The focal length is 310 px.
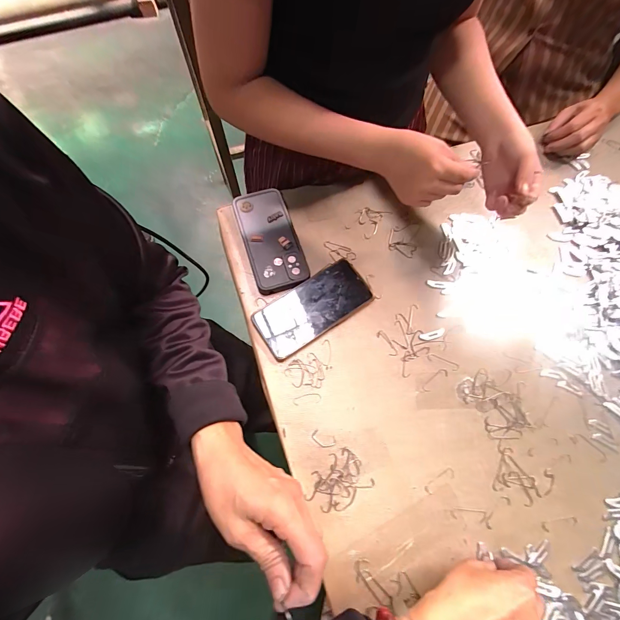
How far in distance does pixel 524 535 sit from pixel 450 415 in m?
0.15

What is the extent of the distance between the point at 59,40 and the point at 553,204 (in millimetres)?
2401

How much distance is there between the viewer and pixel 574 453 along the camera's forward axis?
1.292 ft

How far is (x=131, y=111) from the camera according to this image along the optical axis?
60.91 inches

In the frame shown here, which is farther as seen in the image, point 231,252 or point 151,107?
point 151,107

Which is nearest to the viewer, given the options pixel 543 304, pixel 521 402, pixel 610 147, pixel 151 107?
pixel 521 402

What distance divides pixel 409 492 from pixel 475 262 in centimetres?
34.5

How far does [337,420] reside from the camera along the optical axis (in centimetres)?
39.7

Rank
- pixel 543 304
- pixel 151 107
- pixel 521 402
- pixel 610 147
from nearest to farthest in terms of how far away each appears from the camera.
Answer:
1. pixel 521 402
2. pixel 543 304
3. pixel 610 147
4. pixel 151 107

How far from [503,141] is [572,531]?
1.584 ft

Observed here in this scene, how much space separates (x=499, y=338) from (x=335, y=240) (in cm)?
28.1

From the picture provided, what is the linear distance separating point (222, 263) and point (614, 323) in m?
1.18

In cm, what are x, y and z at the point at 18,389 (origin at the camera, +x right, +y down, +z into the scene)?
(-16.6, 4.6, 17.6)

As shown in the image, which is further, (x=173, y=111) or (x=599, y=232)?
(x=173, y=111)

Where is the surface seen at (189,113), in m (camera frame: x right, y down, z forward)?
(-0.616, -1.001, 1.568)

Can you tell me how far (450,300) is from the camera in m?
0.46

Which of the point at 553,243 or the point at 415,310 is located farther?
the point at 553,243

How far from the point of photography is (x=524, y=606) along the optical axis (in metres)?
0.26

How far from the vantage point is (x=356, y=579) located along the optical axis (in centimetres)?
34.1

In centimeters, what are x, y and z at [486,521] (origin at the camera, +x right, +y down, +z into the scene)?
(20.9, 25.1, 36.5)

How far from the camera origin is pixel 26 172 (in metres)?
0.15

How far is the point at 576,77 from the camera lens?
66.0 cm

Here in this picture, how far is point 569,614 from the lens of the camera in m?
0.33
